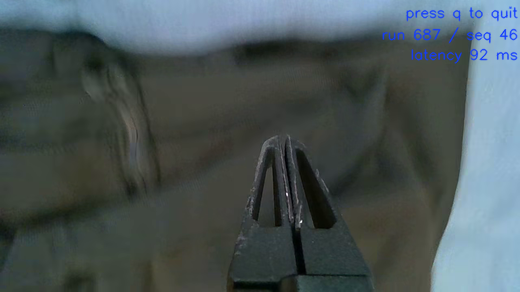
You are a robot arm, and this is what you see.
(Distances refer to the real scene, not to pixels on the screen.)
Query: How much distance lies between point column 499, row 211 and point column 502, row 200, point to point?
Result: 1 cm
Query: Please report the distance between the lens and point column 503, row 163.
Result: 24 cm
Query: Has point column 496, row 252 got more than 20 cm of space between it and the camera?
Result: yes
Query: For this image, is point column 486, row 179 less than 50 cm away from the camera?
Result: yes
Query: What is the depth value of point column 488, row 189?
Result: 25 cm
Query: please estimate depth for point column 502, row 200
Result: 25 cm
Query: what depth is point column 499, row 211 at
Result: 25 cm
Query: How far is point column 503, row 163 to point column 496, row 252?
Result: 9 cm
